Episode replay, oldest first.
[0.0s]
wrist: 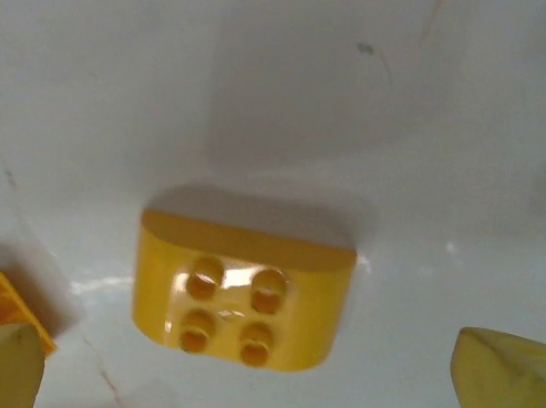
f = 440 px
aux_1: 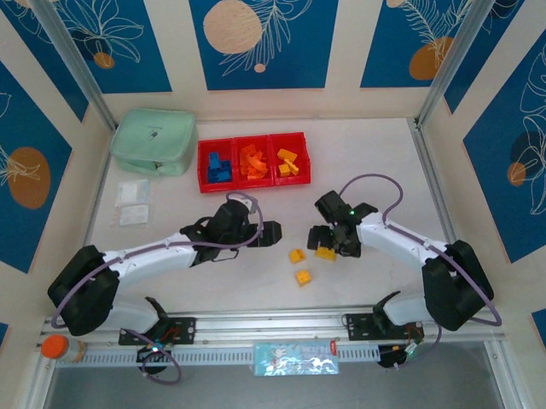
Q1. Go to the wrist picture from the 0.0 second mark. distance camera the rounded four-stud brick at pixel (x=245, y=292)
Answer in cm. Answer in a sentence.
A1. It's 11.2 centimeters away.

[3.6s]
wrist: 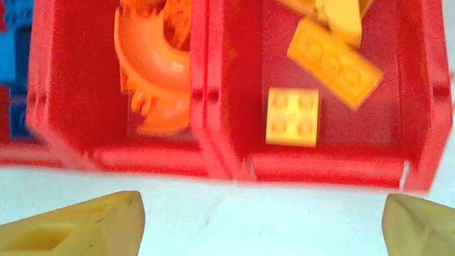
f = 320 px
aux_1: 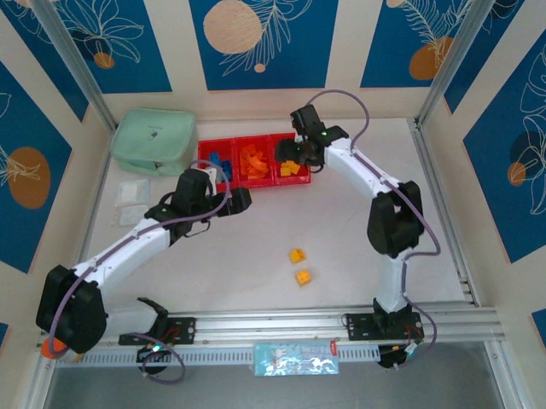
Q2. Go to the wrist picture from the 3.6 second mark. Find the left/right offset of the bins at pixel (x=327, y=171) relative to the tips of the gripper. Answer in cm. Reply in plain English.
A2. 3.8 centimeters right to line up with the bins at pixel (x=327, y=171).

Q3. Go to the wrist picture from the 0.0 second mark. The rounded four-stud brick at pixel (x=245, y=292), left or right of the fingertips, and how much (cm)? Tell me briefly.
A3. 0.1 centimeters left or so.

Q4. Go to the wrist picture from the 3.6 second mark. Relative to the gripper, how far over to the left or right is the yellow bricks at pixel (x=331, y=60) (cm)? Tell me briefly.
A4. 4.5 centimeters right, more or less.

